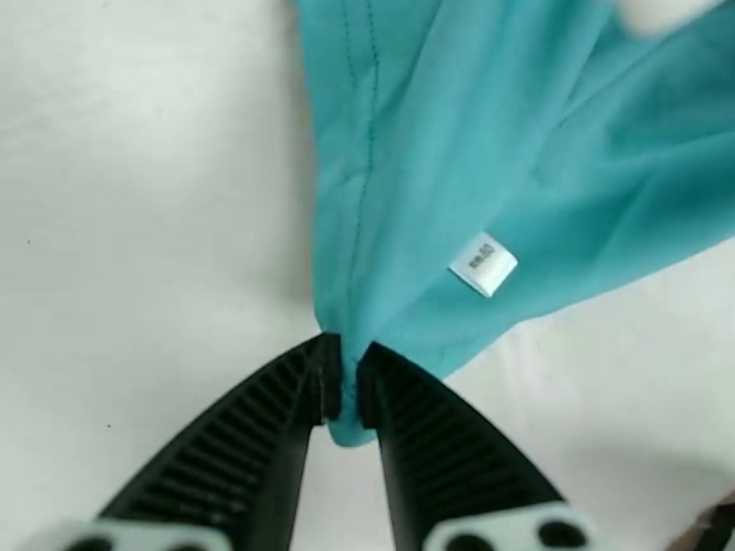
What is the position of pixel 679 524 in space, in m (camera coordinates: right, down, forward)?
(0.115, 0.092, 0.211)

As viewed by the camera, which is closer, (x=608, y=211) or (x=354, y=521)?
(x=608, y=211)

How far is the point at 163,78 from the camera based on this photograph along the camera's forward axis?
184 mm

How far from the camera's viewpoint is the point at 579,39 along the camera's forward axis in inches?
5.65

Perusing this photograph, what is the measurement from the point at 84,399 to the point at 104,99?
11.7 cm

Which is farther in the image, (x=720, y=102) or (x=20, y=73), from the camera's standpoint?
(x=20, y=73)

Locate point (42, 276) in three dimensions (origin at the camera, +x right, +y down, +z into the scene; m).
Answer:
(-0.120, 0.000, 0.214)

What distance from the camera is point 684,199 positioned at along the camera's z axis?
16.1 cm

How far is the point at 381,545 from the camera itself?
0.233m

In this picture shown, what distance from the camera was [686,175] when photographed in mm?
161

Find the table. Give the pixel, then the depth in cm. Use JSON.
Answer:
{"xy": [123, 158], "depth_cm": 19.5}

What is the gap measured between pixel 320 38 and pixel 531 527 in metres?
0.141

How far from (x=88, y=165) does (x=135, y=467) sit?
0.404 ft

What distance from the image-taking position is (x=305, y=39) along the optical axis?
0.166 metres

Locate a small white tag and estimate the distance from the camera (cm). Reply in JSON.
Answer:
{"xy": [484, 262], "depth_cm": 17.0}

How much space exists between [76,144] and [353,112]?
0.099 meters

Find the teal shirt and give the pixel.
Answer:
(503, 131)

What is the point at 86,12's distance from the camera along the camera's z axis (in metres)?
0.181

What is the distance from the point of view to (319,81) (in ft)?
0.554

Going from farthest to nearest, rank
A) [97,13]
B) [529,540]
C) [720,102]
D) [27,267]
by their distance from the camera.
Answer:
[27,267], [97,13], [720,102], [529,540]
